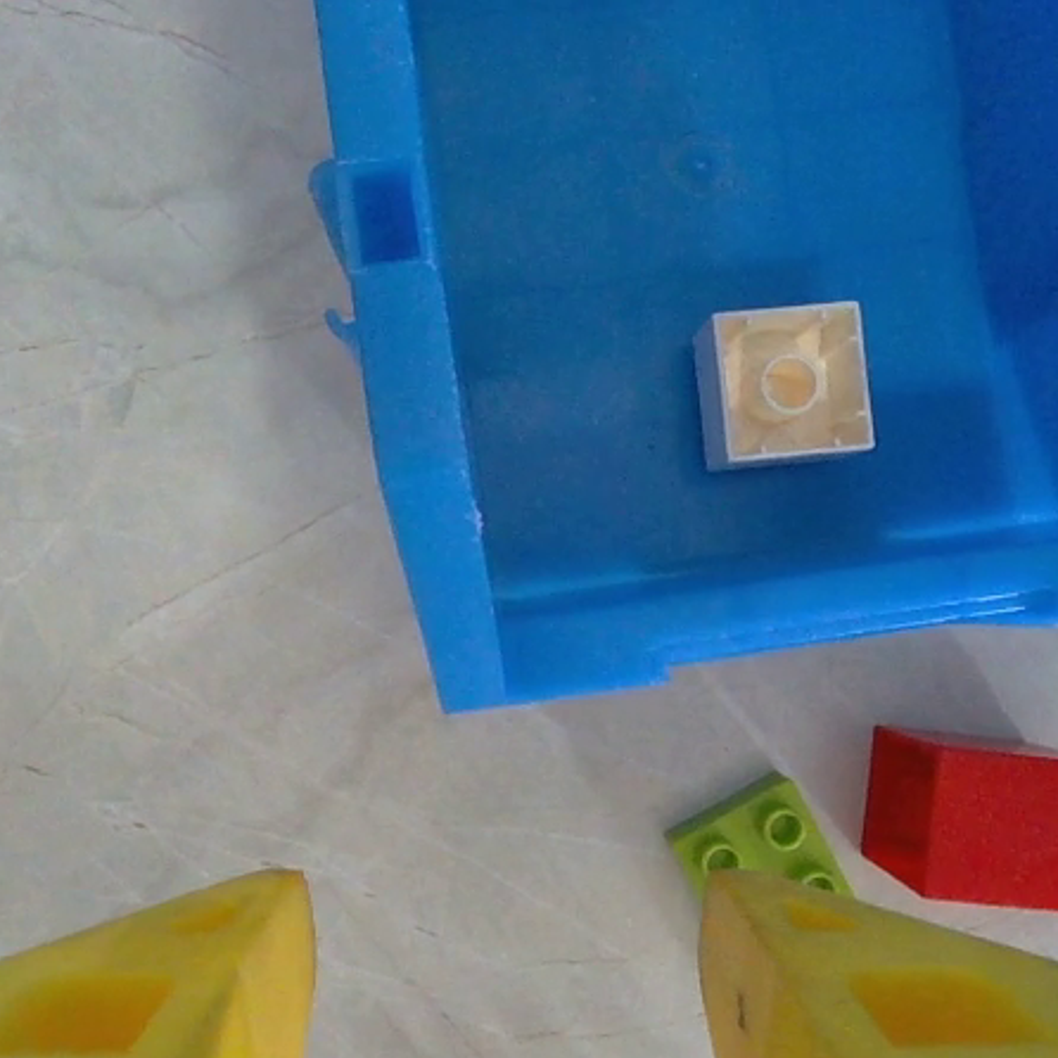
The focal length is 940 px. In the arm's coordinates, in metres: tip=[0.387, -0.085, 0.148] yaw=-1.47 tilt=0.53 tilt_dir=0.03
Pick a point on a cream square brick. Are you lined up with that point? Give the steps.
Cream square brick: at (786, 390)
Where the gripper would land: (481, 759)
Error right in the image ≈ 0.064 m
Error up in the image ≈ 0.080 m
Image right, in the arm's axes = (cos(yaw), sin(yaw)) = (cos(-1.47), sin(-1.47)) = (0.101, -0.995)
Image up, in the arm's axes = (-sin(yaw), cos(yaw)) = (0.995, 0.101)
Move = error right × image right + error up × image up = 0.064 × (0.101, -0.995) + 0.080 × (0.995, 0.101) = (0.086, -0.056) m
Goal = tip + move = (0.387, -0.085) + (0.086, -0.056) = (0.473, -0.141) m
Distance to move = √(0.086² + (-0.056)²) = 0.103 m
Lined up (within 0.02 m)? 0.103 ≥ 0.02, so no
